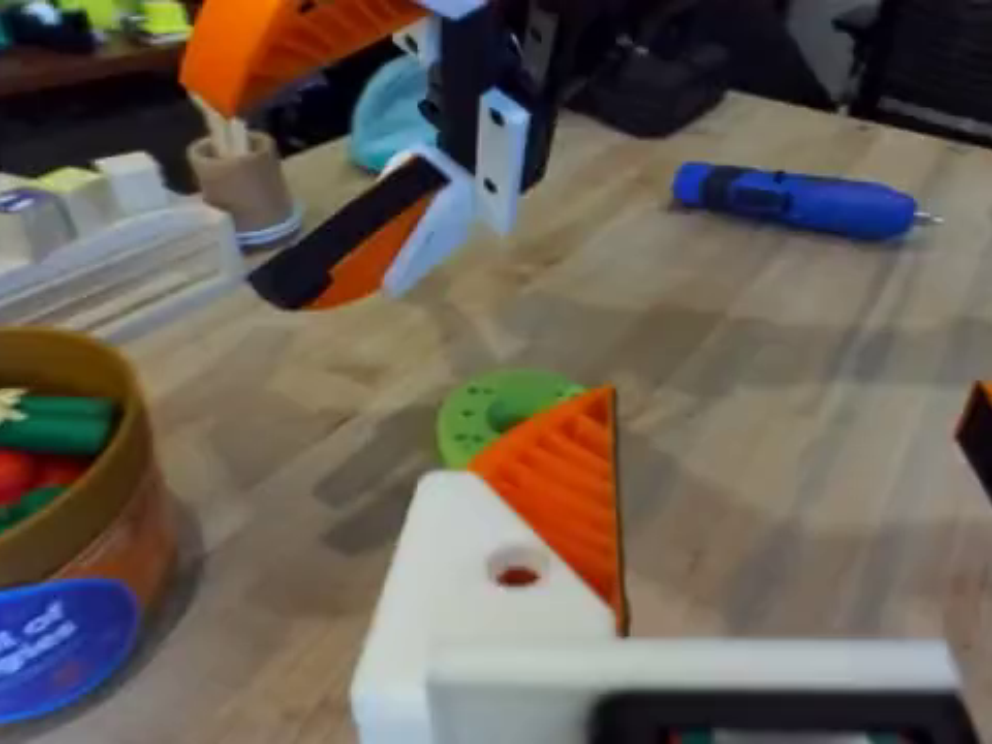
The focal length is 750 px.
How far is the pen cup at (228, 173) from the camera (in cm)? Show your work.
Physical span ≈ 6.0 cm
Edges: (198, 184), (280, 156)
Apparent span = sqrt((280 - 198)^2 + (184 - 156)^2) = 87 px
Depth = focal length * physical span / apparent span = 750 * 6.0 / 87 = 51.7 cm
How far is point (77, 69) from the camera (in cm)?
120.5
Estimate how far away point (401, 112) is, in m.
0.668
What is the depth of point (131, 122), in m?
1.760
